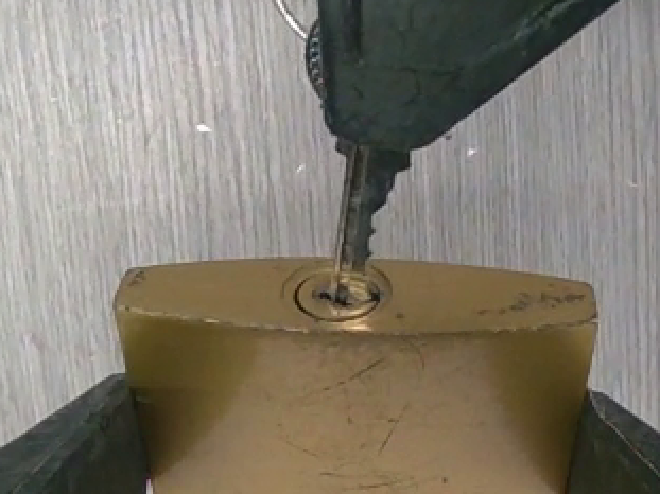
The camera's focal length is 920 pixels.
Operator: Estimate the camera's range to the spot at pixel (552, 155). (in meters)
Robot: ~0.304 m
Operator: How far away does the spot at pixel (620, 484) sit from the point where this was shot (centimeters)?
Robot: ~11.1 cm
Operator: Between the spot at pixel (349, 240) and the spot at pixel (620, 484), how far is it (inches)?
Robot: ~1.9 in
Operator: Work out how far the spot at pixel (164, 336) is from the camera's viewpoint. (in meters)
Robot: ~0.128 m
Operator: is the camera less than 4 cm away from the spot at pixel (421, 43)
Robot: Nope
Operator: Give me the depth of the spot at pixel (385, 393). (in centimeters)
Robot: ~12.6 cm
